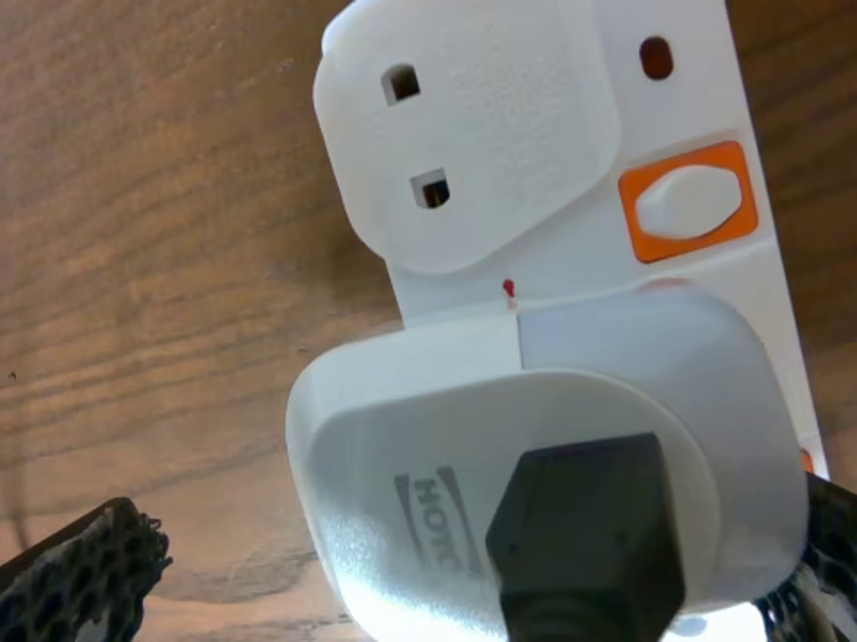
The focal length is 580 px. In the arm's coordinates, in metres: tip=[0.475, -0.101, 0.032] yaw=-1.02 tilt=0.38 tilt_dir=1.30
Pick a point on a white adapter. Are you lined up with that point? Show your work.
White adapter: at (538, 134)
Spot straight below the gripper: (414, 530)
Gap right in the picture ≈ 0.017 m
Gap up in the picture ≈ 0.064 m
Picture right, in the arm's axes = (cos(yaw), sin(yaw)) = (cos(-1.02), sin(-1.02)) = (0.523, -0.852)
Picture up, in the arm's axes = (-sin(yaw), cos(yaw)) = (0.852, 0.523)
Move = gap right × picture right + gap up × picture up = 0.017 × (0.523, -0.852) + 0.064 × (0.852, 0.523) = (0.063, 0.019) m
New position = tip + move = (0.475, -0.101) + (0.063, 0.019) = (0.538, -0.082) m
Length of the move = √(0.063² + 0.019²) = 0.066 m
Lined up (within 0.02 m)? 0.066 ≥ 0.02, so no
